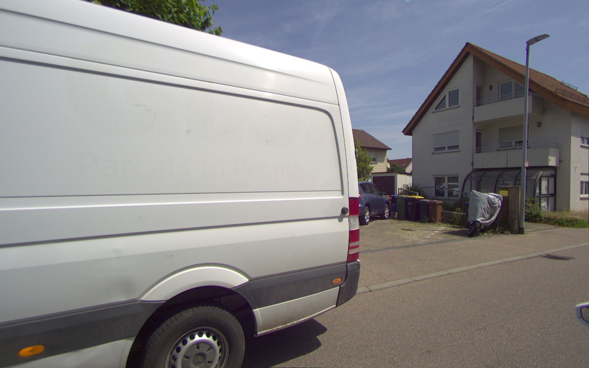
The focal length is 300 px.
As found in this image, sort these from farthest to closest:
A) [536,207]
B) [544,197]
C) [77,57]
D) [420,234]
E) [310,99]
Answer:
[544,197], [536,207], [420,234], [310,99], [77,57]

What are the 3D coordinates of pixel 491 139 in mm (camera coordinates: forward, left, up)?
(18720, -12093, 2751)

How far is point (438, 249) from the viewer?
23.4 feet

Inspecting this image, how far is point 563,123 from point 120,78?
2055 cm

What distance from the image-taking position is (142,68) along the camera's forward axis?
1937mm

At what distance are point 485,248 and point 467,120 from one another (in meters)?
13.7

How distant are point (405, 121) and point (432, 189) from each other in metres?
5.12

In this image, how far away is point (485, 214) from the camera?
32.9ft

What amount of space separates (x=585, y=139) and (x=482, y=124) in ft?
17.1

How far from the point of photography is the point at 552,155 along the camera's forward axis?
15832 millimetres

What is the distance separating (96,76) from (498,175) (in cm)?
1909

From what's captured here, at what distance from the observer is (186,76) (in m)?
2.10

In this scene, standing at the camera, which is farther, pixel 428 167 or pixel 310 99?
pixel 428 167

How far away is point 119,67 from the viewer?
1.89 meters

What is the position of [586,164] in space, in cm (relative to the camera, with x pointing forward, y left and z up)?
(1698, -1626, 117)

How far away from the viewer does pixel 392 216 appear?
541 inches

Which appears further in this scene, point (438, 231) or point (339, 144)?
point (438, 231)

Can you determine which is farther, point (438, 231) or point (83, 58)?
point (438, 231)

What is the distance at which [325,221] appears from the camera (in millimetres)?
2646

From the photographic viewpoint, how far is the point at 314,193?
2567mm

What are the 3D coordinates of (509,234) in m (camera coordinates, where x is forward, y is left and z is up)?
(9.50, -6.70, -1.47)

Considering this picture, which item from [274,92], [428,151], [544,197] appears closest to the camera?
[274,92]

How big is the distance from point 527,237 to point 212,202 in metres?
10.4
